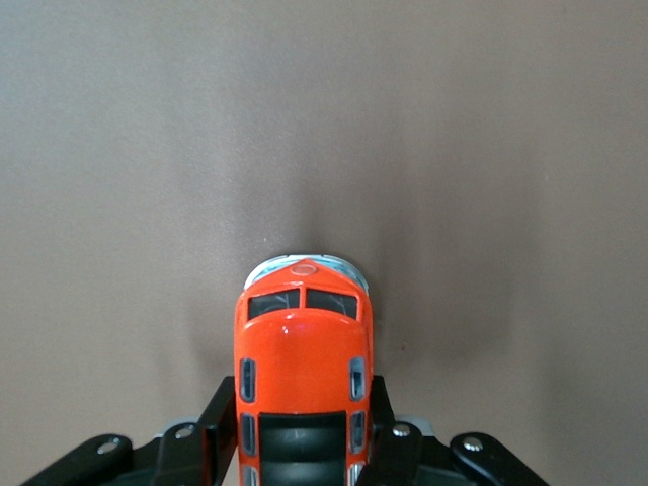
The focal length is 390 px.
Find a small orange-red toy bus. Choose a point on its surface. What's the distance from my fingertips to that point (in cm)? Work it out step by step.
Where the fingertips would meet: at (302, 395), depth ≈ 16.4 cm
Small orange-red toy bus: at (302, 319), depth ≈ 11.8 cm
Forward = object depth − fingertip depth = 11.8 − 16.4 = -4.6 cm
Right of the fingertips ≈ 0.3 cm
Down from the fingertips ≈ -4.1 cm
Total distance = √(forward² + right² + down²) = √((-4.6)² + 0.3² + (-4.1)²) = 6.2 cm
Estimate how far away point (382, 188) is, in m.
0.168
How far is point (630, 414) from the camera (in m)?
0.179
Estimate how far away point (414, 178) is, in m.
0.167
